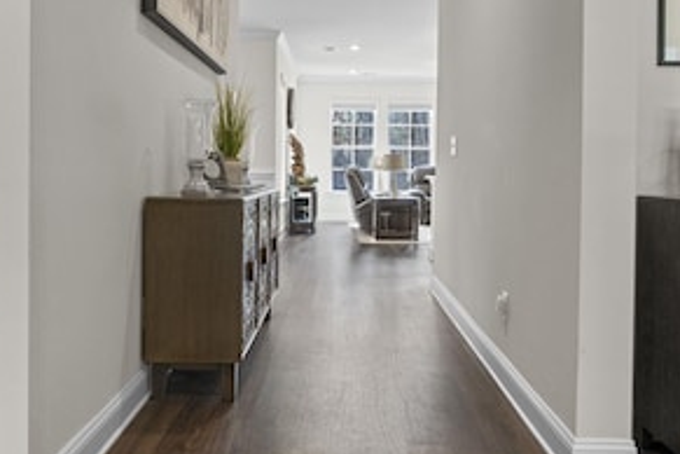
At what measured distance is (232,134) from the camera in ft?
11.6

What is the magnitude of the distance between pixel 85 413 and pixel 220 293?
790 mm

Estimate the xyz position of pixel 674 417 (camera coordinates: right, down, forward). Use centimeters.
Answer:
(100, 56, 231)

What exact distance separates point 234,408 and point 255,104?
629 centimetres

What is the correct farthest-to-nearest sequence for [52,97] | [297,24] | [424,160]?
1. [424,160]
2. [297,24]
3. [52,97]

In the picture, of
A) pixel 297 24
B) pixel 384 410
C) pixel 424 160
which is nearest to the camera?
pixel 384 410

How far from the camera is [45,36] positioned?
1967 mm

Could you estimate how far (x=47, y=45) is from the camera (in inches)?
78.2

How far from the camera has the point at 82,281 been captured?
2.32 metres

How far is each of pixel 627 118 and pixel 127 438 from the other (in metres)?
1.94

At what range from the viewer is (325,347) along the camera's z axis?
3966 mm

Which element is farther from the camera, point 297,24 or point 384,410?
point 297,24

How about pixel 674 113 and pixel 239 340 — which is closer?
pixel 674 113

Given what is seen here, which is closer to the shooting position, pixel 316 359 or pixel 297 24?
pixel 316 359

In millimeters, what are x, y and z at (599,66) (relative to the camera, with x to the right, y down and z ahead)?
(774, -479, 2241)

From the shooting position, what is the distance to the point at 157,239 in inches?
119

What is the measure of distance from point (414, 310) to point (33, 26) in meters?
3.54

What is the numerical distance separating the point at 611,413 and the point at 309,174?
10854 millimetres

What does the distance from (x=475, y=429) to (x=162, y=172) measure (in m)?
1.71

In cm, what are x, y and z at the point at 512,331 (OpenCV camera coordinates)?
(71, 42, 316)

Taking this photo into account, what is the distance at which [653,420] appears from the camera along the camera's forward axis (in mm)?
2454

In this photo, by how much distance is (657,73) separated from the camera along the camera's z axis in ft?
8.36

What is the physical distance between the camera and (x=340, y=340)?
13.5ft
